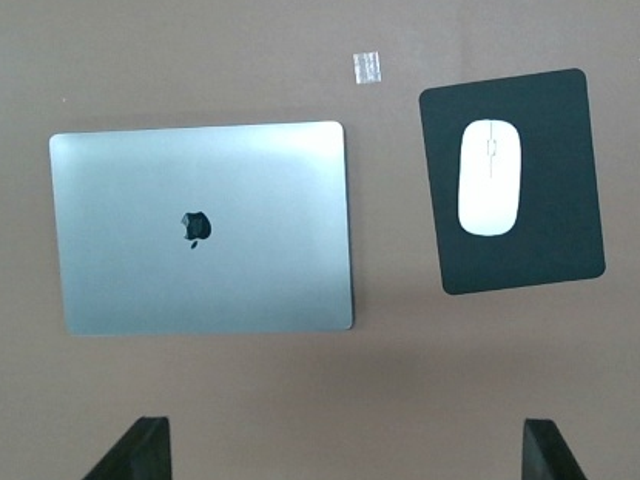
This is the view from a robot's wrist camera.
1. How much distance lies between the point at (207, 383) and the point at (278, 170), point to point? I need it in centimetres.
Best guess: 24.1 cm.
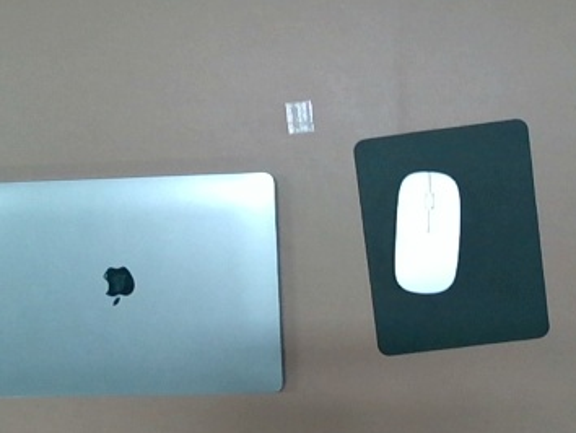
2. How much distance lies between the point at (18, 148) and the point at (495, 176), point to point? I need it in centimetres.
Best guess: 46.1 cm.
